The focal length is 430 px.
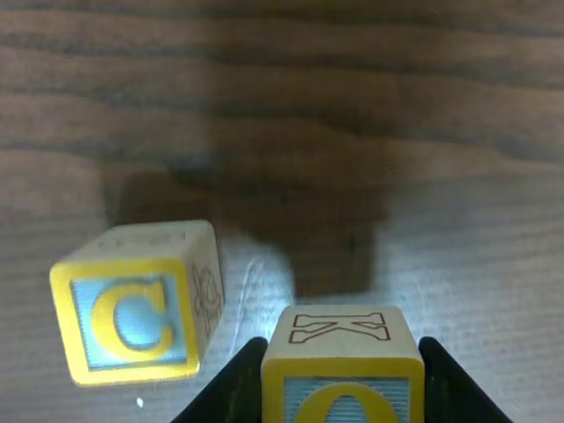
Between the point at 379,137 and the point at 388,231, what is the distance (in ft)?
0.090

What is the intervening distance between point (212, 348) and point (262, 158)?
6.1 centimetres

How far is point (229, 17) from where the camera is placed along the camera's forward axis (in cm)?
11.2

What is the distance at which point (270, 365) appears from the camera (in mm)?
79

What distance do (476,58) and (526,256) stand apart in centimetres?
6.0

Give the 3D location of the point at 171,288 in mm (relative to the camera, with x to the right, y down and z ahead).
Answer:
(-24, 17, 98)

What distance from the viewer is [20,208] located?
0.128m

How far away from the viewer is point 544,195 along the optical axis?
0.117 m

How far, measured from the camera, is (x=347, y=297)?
0.419 ft

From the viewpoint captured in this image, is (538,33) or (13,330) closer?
(538,33)

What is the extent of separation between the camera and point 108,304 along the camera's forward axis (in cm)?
9.9

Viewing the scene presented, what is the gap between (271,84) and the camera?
115mm

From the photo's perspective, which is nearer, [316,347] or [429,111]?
[316,347]

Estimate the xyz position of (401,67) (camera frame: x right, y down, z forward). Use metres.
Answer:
(0.032, -0.039, 0.112)

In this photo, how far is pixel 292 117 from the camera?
11.7 cm

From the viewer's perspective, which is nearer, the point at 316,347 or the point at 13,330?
the point at 316,347

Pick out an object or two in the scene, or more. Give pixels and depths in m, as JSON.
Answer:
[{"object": "table", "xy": [543, 132], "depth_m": 0.113}]

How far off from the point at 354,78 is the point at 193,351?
0.261 ft
